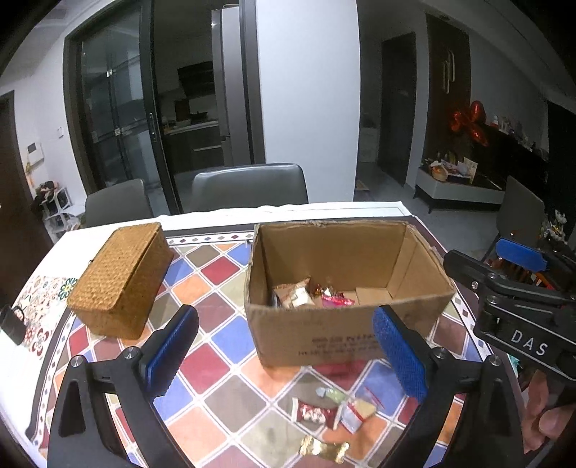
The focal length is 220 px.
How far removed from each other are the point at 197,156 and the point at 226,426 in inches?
139.68

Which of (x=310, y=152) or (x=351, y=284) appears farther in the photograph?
(x=310, y=152)

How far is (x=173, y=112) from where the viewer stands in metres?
2.87

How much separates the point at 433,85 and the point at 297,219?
2361 mm

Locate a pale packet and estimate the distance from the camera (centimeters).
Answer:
(355, 414), 21.2 centimeters

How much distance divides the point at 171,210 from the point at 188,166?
1.97 m

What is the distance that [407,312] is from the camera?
0.20m

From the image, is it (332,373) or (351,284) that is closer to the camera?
(332,373)

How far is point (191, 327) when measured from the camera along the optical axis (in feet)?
0.33

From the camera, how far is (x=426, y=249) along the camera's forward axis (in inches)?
10.13

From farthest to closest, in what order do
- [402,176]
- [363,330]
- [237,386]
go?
[402,176] → [237,386] → [363,330]

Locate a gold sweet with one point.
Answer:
[324, 450]

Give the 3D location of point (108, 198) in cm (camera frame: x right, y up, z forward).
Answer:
(-74.5, 19.6, 69.9)

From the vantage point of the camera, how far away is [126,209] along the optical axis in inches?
28.45

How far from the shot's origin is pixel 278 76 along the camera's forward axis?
986 mm

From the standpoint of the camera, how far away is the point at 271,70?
960mm

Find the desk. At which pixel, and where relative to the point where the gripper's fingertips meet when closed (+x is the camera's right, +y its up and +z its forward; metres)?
(216, 338), offset (-0.112, -0.119, 0.196)

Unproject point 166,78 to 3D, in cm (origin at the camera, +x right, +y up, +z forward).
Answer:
(-185.7, 258.8, 234.1)

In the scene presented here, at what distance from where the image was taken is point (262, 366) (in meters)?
0.29

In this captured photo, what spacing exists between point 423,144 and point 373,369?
8.295ft

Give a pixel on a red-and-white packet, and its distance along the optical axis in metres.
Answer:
(313, 414), 0.214 metres
